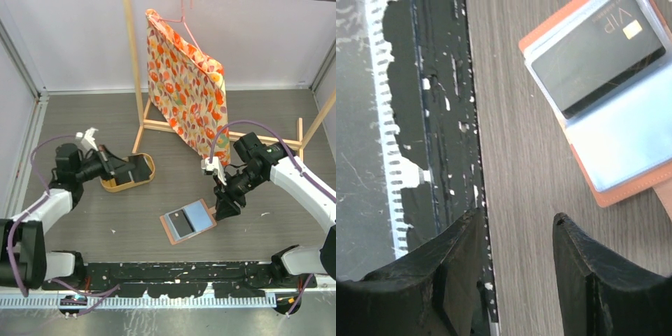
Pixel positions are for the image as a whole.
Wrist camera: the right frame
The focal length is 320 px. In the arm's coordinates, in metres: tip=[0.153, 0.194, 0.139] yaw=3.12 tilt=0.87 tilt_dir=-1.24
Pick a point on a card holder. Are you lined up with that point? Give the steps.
Card holder: pixel (649, 136)
Where the gripper would land if lowered straight down: (578, 190)
Gap right in the picture ≈ 0.056 m
Gap up in the picture ≈ 0.043 m
Picture right, in the arm's axes = (cos(yaw), sin(yaw)) = (cos(3.12), sin(3.12)) = (-1.000, 0.022)
Picture up, in the arm's axes = (-sin(yaw), cos(yaw)) = (-0.022, -1.000)
Move = gap right × picture right + gap up × picture up = 0.056 × (-1.000, 0.022) + 0.043 × (-0.022, -1.000) = (-0.057, -0.042) m
New position = tip + move = (0.153, 0.194) + (-0.057, -0.042) = (0.096, 0.152) m
Length of the move = √((-0.057)² + (-0.042)²) = 0.071 m
Lined up (within 0.02 m)? 0.071 ≥ 0.02, so no
